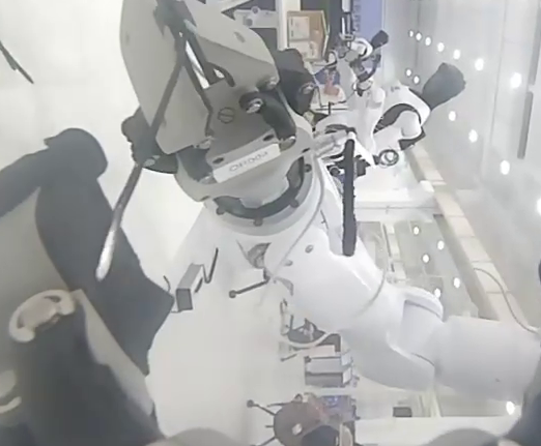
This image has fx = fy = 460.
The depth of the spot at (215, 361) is 3314 mm.
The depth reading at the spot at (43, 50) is 327 mm.
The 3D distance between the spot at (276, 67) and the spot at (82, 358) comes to 135 mm.
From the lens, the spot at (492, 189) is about 6314 mm away.
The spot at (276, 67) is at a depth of 183 mm.
